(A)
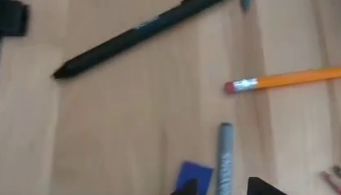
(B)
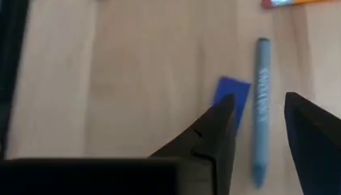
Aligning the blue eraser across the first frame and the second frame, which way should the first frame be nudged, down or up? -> Up
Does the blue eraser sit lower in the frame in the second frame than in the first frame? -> No
